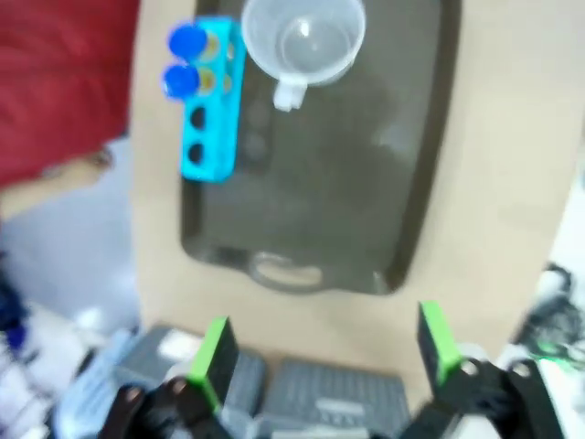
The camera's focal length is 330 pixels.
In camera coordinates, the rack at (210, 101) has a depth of 31 cm.
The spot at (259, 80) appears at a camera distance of 35 cm.
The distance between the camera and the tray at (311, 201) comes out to 39 cm.
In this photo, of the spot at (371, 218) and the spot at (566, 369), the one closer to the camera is the spot at (371, 218).
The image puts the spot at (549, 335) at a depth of 53 cm.
